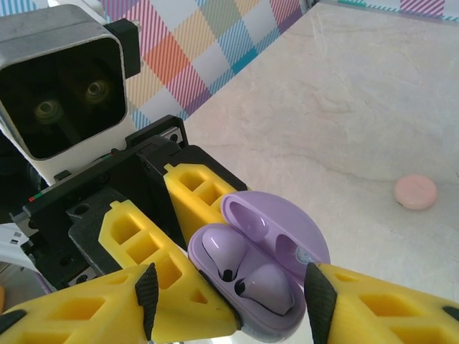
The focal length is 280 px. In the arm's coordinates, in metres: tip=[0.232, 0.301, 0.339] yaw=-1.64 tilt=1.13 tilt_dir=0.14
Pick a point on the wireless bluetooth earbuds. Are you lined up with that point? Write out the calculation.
Wireless bluetooth earbuds: pixel (224, 256)
Where the gripper would land if it went straight down: (233, 281)
Gap right in the image ≈ -0.001 m
Gap up in the image ≈ 0.007 m
Image right, in the arm's axes = (cos(yaw), sin(yaw)) = (cos(-1.64), sin(-1.64)) = (-0.069, -0.998)
Image up, in the arm's axes = (-sin(yaw), cos(yaw)) = (0.998, -0.069)
Move = gap right * image right + gap up * image up = -0.001 * (-0.069, -0.998) + 0.007 * (0.998, -0.069) = (0.007, 0.001) m
Goal = tip + move = (0.232, 0.301) + (0.007, 0.001) = (0.239, 0.302) m
Length of the move = sqrt(0.007^2 + 0.001^2) = 0.007 m
Lined up (within 0.02 m)? 0.007 < 0.02, so yes
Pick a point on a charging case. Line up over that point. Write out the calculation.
Charging case: pixel (252, 304)
Where the gripper would land if it went straight down: (233, 281)
Gap right in the image ≈ 0.006 m
Gap up in the image ≈ -0.008 m
Image right, in the arm's axes = (cos(yaw), sin(yaw)) = (cos(-1.64), sin(-1.64)) = (-0.069, -0.998)
Image up, in the arm's axes = (-sin(yaw), cos(yaw)) = (0.998, -0.069)
Move = gap right * image right + gap up * image up = 0.006 * (-0.069, -0.998) + (-0.008) * (0.998, -0.069) = (-0.008, -0.005) m
Goal = tip + move = (0.232, 0.301) + (-0.008, -0.005) = (0.224, 0.296) m
Length of the move = sqrt((-0.008)^2 + (-0.005)^2) = 0.009 m
Lined up before the move (within 0.02 m)? 0.009 < 0.02, so yes
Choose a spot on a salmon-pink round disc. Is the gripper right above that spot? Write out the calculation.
Salmon-pink round disc: pixel (415, 193)
Where the gripper would land if it went straight down: (233, 281)
Gap right in the image ≈ 0.139 m
Gap up in the image ≈ 0.171 m
Image right, in the arm's axes = (cos(yaw), sin(yaw)) = (cos(-1.64), sin(-1.64)) = (-0.069, -0.998)
Image up, in the arm's axes = (-sin(yaw), cos(yaw)) = (0.998, -0.069)
Move = gap right * image right + gap up * image up = 0.139 * (-0.069, -0.998) + 0.171 * (0.998, -0.069) = (0.161, -0.151) m
Goal = tip + move = (0.232, 0.301) + (0.161, -0.151) = (0.393, 0.150) m
Length of the move = sqrt(0.161^2 + (-0.151)^2) = 0.221 m
Lined up (within 0.02 m)? 0.221 >= 0.02, so no
